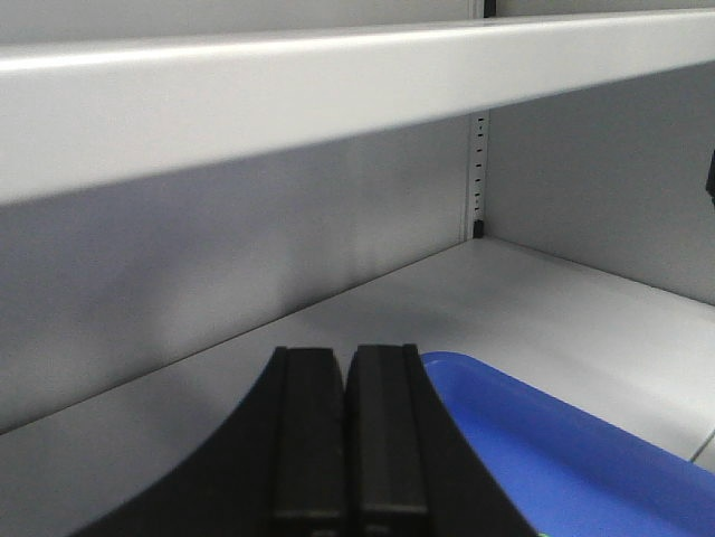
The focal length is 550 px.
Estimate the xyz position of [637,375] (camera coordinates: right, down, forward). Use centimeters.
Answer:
(24.4, 11.0, 46.4)

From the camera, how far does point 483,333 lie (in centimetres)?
53.2

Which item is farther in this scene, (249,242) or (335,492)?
(249,242)

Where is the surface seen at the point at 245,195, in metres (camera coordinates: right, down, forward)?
(-0.095, -0.046, 0.523)

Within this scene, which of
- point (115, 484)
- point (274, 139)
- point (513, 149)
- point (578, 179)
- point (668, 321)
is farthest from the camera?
point (513, 149)

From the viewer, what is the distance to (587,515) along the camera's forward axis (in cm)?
33.2

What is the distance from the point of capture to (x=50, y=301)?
437 millimetres

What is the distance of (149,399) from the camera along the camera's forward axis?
0.46m

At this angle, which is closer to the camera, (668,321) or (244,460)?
(244,460)

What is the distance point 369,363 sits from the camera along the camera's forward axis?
109mm

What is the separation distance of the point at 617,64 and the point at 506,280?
1.600 feet

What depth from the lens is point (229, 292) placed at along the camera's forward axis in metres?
0.54

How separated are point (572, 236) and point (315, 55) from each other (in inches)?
24.93

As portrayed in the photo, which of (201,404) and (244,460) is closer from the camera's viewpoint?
(244,460)

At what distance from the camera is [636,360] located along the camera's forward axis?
48.3 cm

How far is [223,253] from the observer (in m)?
0.53

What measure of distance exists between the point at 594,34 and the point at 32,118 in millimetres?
145

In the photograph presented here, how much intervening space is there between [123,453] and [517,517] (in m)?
0.40

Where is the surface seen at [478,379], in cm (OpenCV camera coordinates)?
(10.2, 10.4, 42.0)

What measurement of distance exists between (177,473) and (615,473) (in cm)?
35.1

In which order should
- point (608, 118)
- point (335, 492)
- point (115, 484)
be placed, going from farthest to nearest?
point (608, 118)
point (115, 484)
point (335, 492)

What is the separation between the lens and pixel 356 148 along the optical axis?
1.961ft
